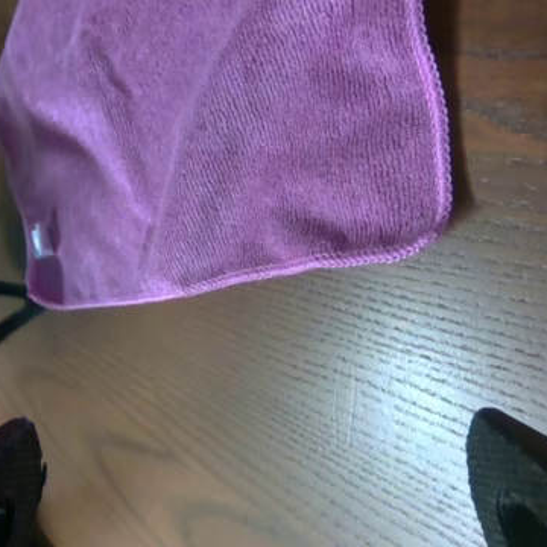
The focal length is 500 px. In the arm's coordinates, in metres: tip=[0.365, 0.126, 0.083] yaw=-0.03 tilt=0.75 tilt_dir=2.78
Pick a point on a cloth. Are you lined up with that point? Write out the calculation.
Cloth: at (222, 126)
Where the gripper would land, going straight down: (434, 333)
Error right in the image ≈ -0.096 m
Error up in the image ≈ 0.071 m
Image right, in the arm's axes = (cos(yaw), sin(yaw)) = (cos(-0.03), sin(-0.03)) = (1.000, -0.030)
Image up, in the arm's axes = (-sin(yaw), cos(yaw)) = (0.030, 1.000)
Move = error right * image right + error up * image up = -0.096 * (1.000, -0.030) + 0.071 * (0.030, 1.000) = (-0.094, 0.074) m
Target = tip + move = (0.365, 0.126) + (-0.094, 0.074) = (0.271, 0.200) m
Length of the move = sqrt((-0.094)^2 + 0.074^2) = 0.120 m
Lined up (within 0.02 m)? 0.120 >= 0.02, so no
